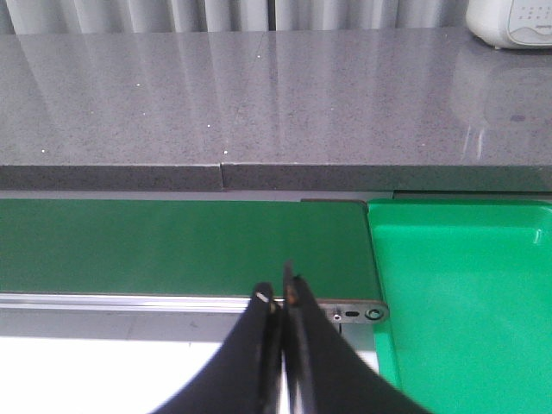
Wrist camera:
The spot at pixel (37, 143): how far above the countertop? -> 0.0 inches
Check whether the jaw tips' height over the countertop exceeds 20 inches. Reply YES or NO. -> NO
